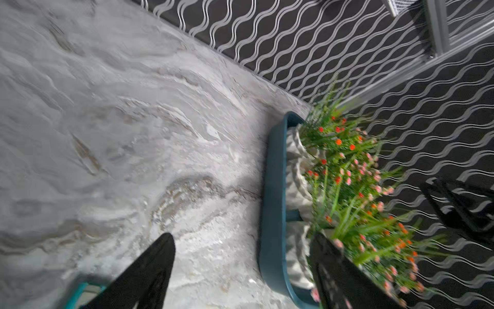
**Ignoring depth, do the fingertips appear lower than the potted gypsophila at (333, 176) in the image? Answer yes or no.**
Yes

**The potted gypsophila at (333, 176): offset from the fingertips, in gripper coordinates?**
Right 6.6 inches; down 4.0 inches; forward 7.8 inches

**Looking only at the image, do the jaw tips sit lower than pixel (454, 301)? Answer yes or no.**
No

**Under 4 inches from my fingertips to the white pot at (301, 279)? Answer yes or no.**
No

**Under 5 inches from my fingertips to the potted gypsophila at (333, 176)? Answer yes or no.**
No

